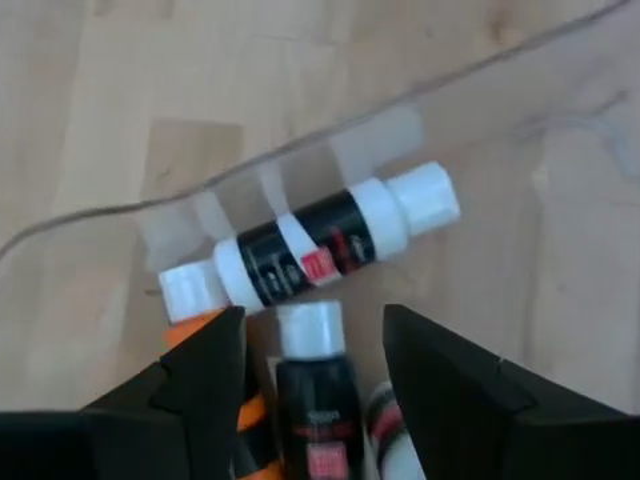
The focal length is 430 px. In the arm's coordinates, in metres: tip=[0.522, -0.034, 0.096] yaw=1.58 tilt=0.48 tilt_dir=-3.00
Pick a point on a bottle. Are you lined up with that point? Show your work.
Bottle: pixel (310, 367)
Going straight down, the gripper lands at: (309, 313)
Gap right in the image ~ 0.000 m
Gap up in the image ~ -0.019 m
Image right, in the arm's axes = (cos(yaw), sin(yaw)) = (cos(1.58), sin(1.58)) = (-0.009, 1.000)
Image up, in the arm's axes = (-sin(yaw), cos(yaw)) = (-1.000, -0.009)
Move = gap right * image right + gap up * image up = 0.000 * (-0.009, 1.000) + (-0.019) * (-1.000, -0.009) = (0.019, 0.000) m
Goal = tip + move = (0.522, -0.034) + (0.019, 0.000) = (0.541, -0.034) m
Length of the move = sqrt(0.019**2 + 0.000**2) = 0.019 m
Lined up (within 0.02 m)? 0.019 < 0.02, so yes
